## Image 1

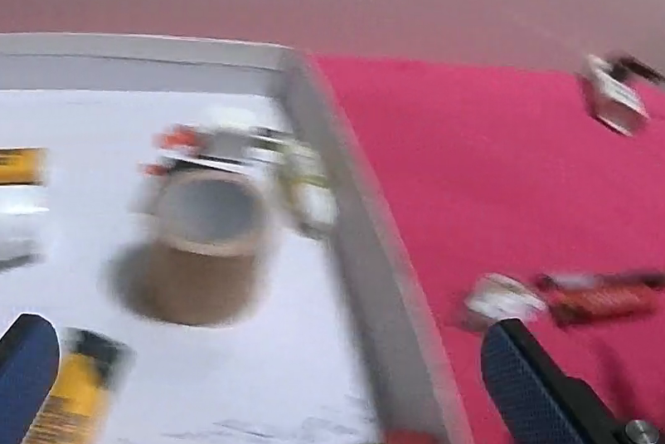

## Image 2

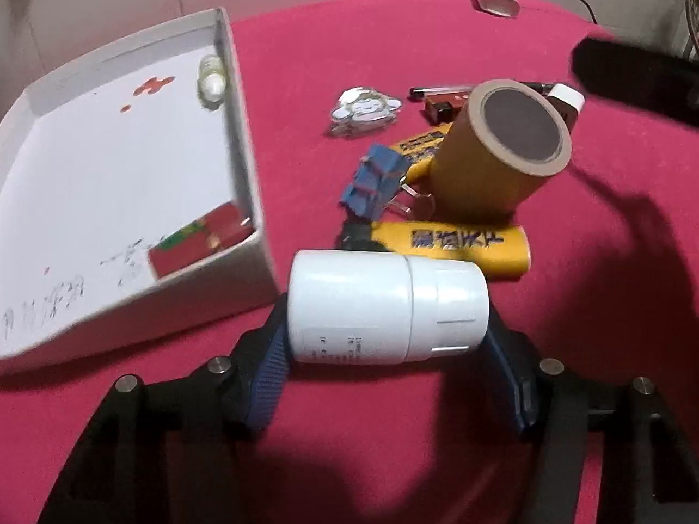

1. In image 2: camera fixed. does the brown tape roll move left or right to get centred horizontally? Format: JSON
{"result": "left"}
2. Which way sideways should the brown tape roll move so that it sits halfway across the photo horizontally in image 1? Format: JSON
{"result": "right"}
